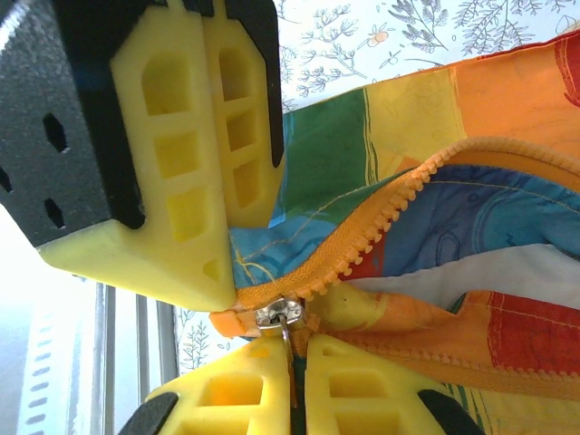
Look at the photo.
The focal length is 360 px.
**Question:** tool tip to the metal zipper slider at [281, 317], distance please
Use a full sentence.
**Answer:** The metal zipper slider at [281, 317] lies roughly 1.5 cm from the fingertips.

